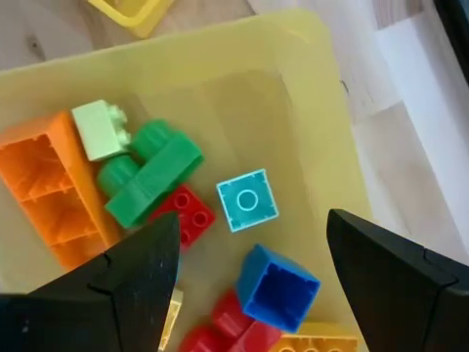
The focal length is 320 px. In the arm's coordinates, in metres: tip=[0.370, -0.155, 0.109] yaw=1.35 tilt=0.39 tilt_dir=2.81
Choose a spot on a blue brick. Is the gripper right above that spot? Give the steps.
Blue brick: at (244, 192)
Where the gripper would land: (241, 210)
Error right in the image ≈ 0.003 m
Error up in the image ≈ 0.011 m
Image right, in the arm's axes = (cos(yaw), sin(yaw)) = (cos(1.35), sin(1.35)) = (0.219, 0.976)
Image up, in the arm's axes = (-sin(yaw), cos(yaw)) = (-0.976, 0.219)
Move = error right × image right + error up × image up = 0.003 × (0.219, 0.976) + 0.011 × (-0.976, 0.219) = (-0.010, 0.005) m
Goal = tip + move = (0.370, -0.155) + (-0.010, 0.005) = (0.360, -0.150) m
Length of the move = √((-0.010)² + 0.005²) = 0.011 m
Lined up (within 0.02 m)? 0.011 < 0.02, so yes
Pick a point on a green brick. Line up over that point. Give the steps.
Green brick: at (99, 116)
Where the gripper would land: (241, 210)
Error right in the image ≈ -0.083 m
Error up in the image ≈ 0.054 m
Image right, in the arm's axes = (cos(yaw), sin(yaw)) = (cos(1.35), sin(1.35)) = (0.219, 0.976)
Image up, in the arm's axes = (-sin(yaw), cos(yaw)) = (-0.976, 0.219)
Move = error right × image right + error up × image up = -0.083 × (0.219, 0.976) + 0.054 × (-0.976, 0.219) = (-0.071, -0.069) m
Goal = tip + move = (0.370, -0.155) + (-0.071, -0.069) = (0.299, -0.224) m
Length of the move = √((-0.071)² + (-0.069)²) = 0.099 m
Lined up already (within 0.02 m)? 0.099 ≥ 0.02, so no
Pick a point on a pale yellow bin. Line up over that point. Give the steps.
Pale yellow bin: at (237, 78)
Where the gripper would land: (241, 210)
Error right in the image ≈ -0.001 m
Error up in the image ≈ 0.090 m
Image right, in the arm's axes = (cos(yaw), sin(yaw)) = (cos(1.35), sin(1.35)) = (0.219, 0.976)
Image up, in the arm's axes = (-sin(yaw), cos(yaw)) = (-0.976, 0.219)
Move = error right × image right + error up × image up = -0.001 × (0.219, 0.976) + 0.090 × (-0.976, 0.219) = (-0.088, 0.019) m
Goal = tip + move = (0.370, -0.155) + (-0.088, 0.019) = (0.282, -0.136) m
Length of the move = √((-0.088)² + 0.019²) = 0.090 m
Lined up already (within 0.02 m)? 0.090 ≥ 0.02, so no
